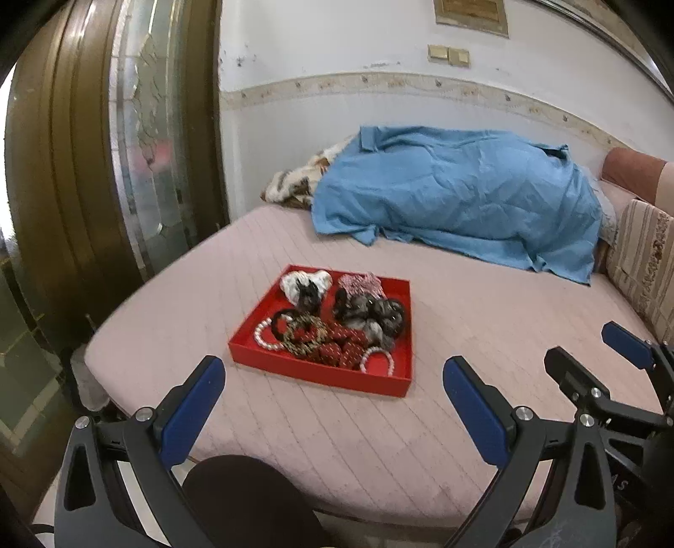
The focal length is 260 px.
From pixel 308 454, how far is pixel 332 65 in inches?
49.04

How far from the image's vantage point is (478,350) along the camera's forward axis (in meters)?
0.36

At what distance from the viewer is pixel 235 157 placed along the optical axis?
1142 millimetres

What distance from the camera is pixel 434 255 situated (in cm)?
64.9

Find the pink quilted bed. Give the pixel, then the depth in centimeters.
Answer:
[485,321], 41.8 centimeters

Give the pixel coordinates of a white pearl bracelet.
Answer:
(264, 335)

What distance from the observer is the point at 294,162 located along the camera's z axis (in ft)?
3.59

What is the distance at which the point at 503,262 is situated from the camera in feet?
2.03

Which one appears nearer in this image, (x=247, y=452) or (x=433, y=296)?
(x=247, y=452)

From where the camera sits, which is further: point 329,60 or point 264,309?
point 329,60

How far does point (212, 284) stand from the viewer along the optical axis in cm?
50.5

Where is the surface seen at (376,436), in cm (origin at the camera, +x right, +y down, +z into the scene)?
(4.5, 16.9, 24.6)

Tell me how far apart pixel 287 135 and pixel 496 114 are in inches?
36.25

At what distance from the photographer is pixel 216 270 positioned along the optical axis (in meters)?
0.56

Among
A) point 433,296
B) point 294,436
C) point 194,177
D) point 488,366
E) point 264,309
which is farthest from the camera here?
point 194,177

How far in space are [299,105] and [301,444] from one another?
1.20 m

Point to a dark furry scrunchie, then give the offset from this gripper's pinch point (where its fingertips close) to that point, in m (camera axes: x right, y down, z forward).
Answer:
(373, 314), offset (0.055, 0.011, 0.234)

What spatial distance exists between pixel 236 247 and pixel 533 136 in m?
1.20

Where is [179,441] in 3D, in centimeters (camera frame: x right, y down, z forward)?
(-5.2, 5.3, 6.2)

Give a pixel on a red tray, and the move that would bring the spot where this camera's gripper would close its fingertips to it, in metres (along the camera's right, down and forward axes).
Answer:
(320, 373), offset (-0.017, 0.074, 0.164)

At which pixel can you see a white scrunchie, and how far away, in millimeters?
(306, 281), 431 millimeters

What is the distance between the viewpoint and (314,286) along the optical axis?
425 millimetres
